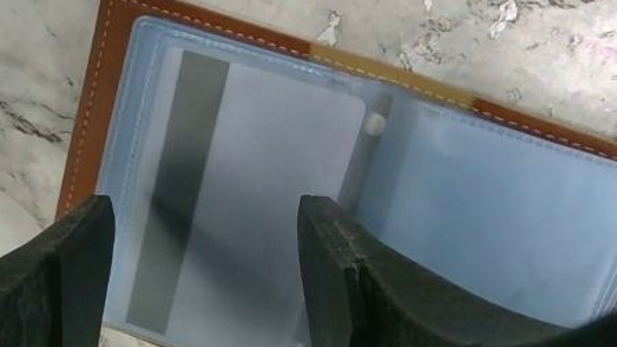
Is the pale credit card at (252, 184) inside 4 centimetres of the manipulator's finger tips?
Yes
